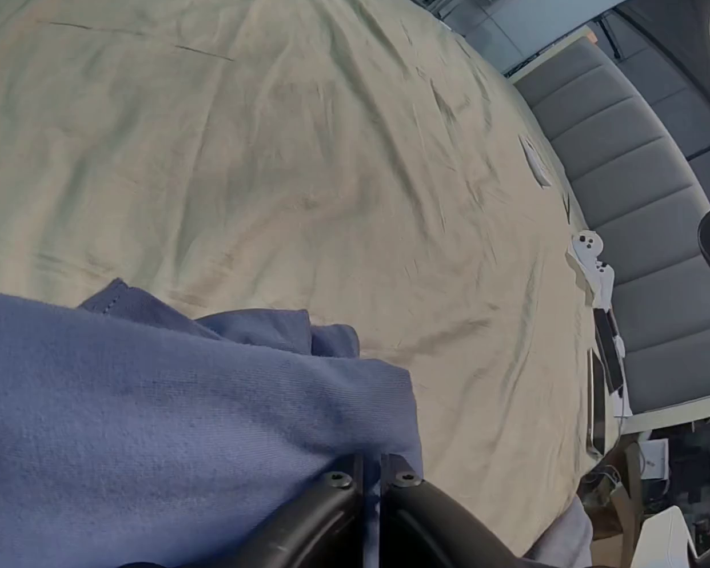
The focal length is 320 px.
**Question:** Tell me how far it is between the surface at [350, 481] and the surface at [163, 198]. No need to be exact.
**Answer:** ~6 in

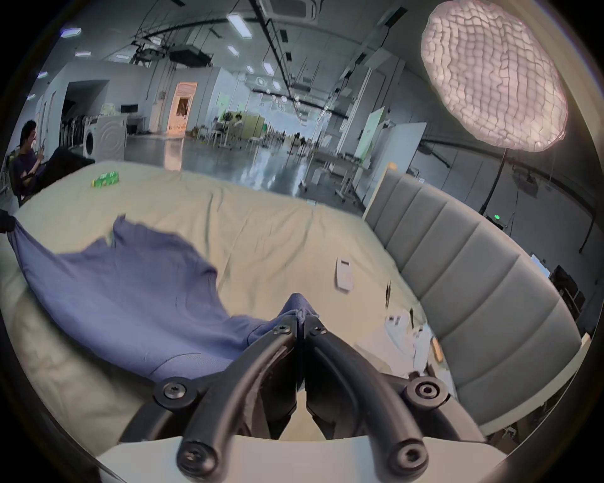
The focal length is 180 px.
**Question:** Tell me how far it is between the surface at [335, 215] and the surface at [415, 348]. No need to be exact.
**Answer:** ~30 in

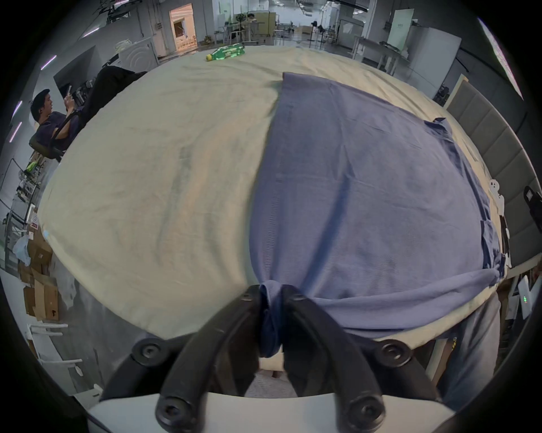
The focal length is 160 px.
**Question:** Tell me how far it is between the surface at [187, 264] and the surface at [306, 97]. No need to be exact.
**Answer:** ~11 in

